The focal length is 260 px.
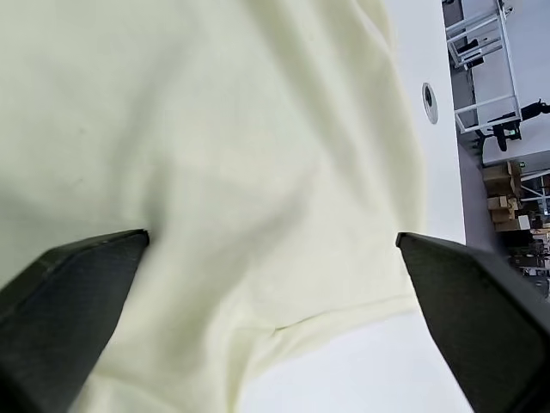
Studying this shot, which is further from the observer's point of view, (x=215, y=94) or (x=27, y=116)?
(x=215, y=94)

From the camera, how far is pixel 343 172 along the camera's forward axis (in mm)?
175

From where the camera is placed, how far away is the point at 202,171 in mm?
106

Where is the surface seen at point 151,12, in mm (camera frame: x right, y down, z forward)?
(-48, -82, 102)

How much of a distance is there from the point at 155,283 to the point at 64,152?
0.168 feet

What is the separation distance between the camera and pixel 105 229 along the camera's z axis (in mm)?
88

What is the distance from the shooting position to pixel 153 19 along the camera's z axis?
0.334 feet

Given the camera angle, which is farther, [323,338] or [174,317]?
[323,338]

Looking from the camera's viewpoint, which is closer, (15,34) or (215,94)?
(15,34)

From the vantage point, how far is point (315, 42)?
0.536ft

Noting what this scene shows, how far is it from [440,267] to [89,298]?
0.312 feet

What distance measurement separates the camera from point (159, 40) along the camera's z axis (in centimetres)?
10.2

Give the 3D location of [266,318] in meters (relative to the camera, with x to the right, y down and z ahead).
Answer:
(-0.004, 0.046, 0.125)

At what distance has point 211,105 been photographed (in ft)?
0.369

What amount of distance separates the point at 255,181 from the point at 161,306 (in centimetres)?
6.5

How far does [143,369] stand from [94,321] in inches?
1.16

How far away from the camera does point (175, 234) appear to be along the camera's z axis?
99 millimetres

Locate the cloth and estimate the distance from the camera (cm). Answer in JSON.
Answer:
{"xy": [216, 113], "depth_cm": 11.3}
